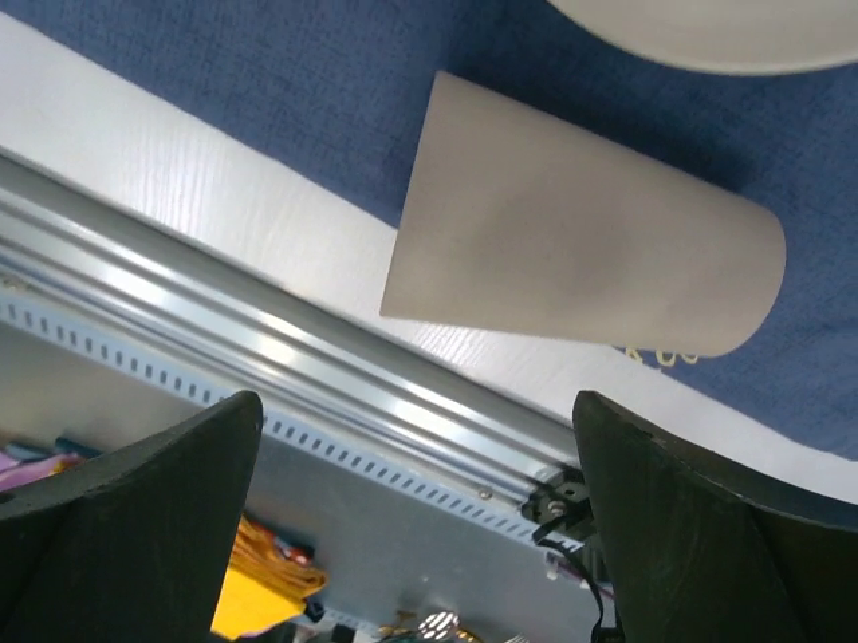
how much do we shift the wrist sideways to center the fingers on the plate near (725, 36)
Use centimetres.
right 9.5
Along the gripper's pointing direction, would the plate near (725, 36) lie beyond a 14 cm advance?
nope
